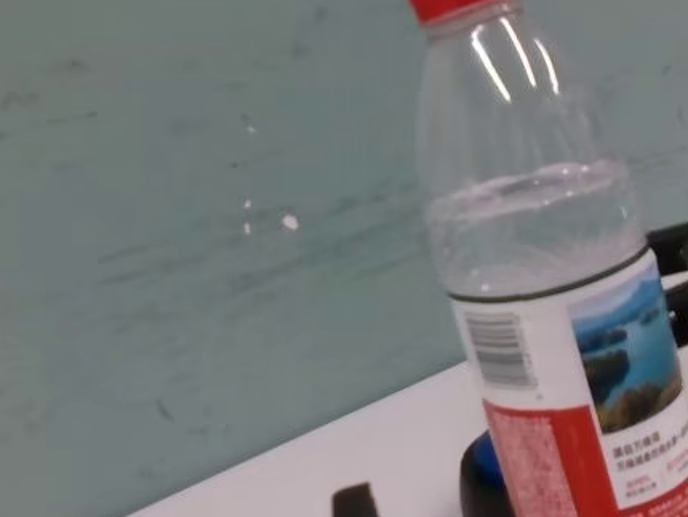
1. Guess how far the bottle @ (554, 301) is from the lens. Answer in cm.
27.7
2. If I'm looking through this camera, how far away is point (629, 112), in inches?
26.1
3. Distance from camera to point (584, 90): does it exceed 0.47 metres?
Yes.
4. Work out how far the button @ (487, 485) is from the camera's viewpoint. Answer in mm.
393
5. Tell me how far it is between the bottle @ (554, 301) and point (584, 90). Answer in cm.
40.2
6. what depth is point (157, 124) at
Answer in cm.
53.2
